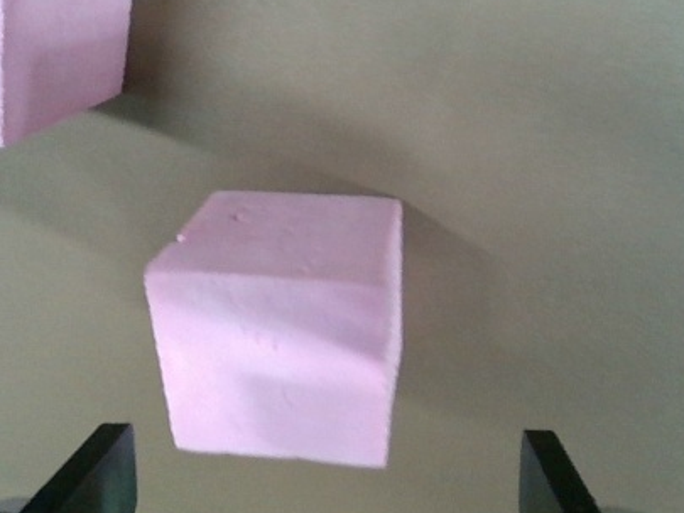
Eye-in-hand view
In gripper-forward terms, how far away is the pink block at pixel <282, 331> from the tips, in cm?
0.9 centimetres

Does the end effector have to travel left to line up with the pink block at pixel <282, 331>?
yep

